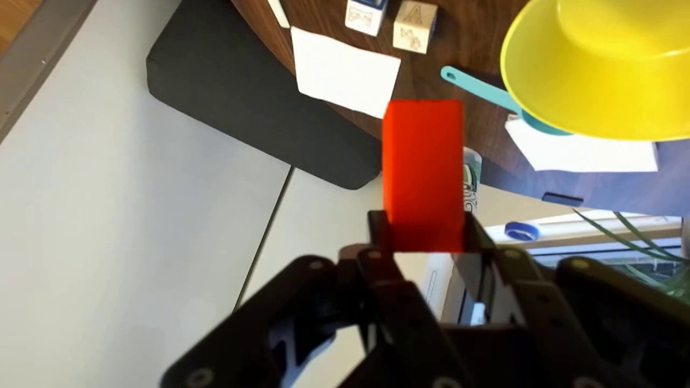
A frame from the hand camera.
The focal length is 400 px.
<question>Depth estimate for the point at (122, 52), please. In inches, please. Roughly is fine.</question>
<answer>59 inches</answer>
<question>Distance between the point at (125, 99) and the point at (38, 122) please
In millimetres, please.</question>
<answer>290 millimetres</answer>
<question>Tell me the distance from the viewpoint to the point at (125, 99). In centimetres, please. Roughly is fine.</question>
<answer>150 centimetres</answer>
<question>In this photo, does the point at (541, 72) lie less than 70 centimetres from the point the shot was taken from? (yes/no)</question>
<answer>yes</answer>
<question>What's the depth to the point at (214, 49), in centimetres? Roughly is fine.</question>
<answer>131 centimetres</answer>
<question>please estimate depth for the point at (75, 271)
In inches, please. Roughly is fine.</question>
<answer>55 inches</answer>
